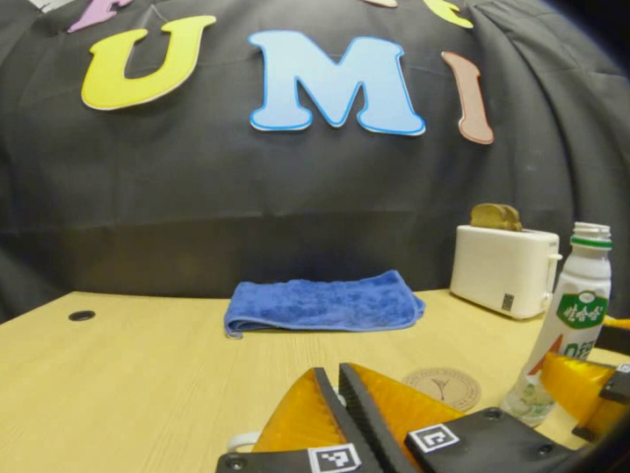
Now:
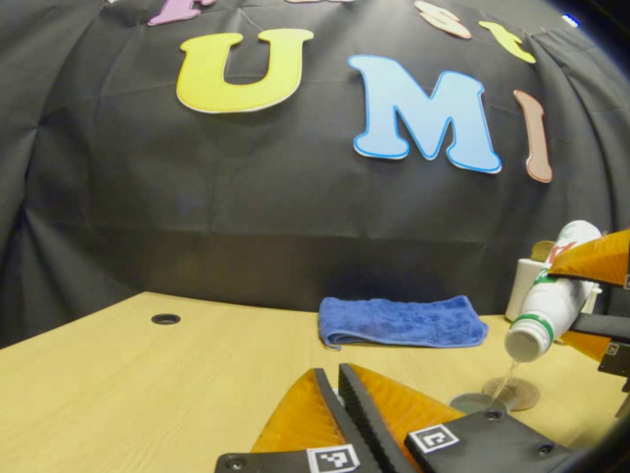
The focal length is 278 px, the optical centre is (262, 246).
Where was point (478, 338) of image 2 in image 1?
[409, 318]
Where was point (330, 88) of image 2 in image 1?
[231, 68]
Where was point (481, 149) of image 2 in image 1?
[400, 111]
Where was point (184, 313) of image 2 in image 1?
[100, 309]
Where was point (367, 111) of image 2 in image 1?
[265, 84]
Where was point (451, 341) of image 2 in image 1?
[373, 323]
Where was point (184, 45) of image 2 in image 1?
[93, 47]
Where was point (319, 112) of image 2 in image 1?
[219, 94]
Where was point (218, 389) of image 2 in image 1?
[103, 379]
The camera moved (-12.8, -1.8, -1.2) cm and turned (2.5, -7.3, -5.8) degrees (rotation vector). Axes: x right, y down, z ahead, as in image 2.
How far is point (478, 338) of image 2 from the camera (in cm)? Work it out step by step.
Match in image 1: (409, 318)
Lens distortion: too large to triangulate
Estimated depth ≈ 39.1 cm
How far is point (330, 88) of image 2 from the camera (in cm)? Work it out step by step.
Match in image 1: (231, 68)
Lens distortion: too large to triangulate
Estimated depth ≈ 56.1 cm
